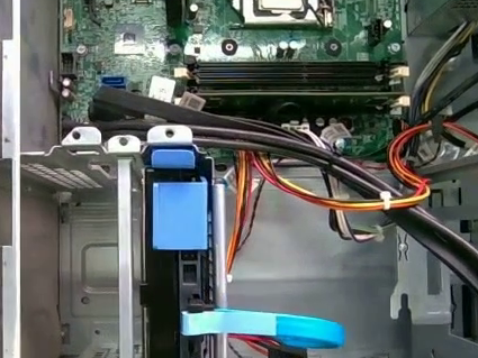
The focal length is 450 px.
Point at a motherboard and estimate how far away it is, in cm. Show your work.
Location: (277, 34)
Edges: (63, 44), (403, 44)
Size in pixels = 403 - 63 = 340 px
Physical size ≈ 24.2 cm
Distance from the camera = focal length * physical size / size in pixels = 450 * 24.2 / 340 = 32.0 cm
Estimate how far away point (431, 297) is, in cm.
26.8
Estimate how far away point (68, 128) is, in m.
0.294
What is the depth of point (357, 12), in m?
0.317
